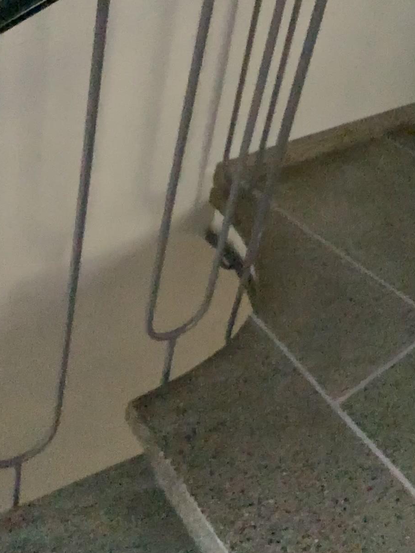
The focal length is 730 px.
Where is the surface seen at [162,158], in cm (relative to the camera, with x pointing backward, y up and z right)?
(-179, 29, -11)

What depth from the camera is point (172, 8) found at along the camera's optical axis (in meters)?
1.53

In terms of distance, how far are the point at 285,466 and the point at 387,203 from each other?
103 centimetres

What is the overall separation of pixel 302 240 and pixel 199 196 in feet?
1.08

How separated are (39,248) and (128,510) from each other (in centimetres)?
64

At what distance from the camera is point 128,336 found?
211cm

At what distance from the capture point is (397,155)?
235 cm

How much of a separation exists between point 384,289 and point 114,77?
0.80 m

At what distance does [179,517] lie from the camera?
4.30ft

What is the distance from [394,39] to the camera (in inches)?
86.8

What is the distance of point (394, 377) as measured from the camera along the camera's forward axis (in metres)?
1.53

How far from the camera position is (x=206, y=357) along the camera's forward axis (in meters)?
1.54

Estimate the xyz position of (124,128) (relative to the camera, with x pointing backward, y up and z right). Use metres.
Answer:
(-1.68, 0.34, -0.19)

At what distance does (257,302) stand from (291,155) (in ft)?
2.25

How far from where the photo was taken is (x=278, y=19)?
1.32m

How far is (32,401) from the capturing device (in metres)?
1.99

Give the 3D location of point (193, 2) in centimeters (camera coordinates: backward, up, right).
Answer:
(-155, 59, -3)
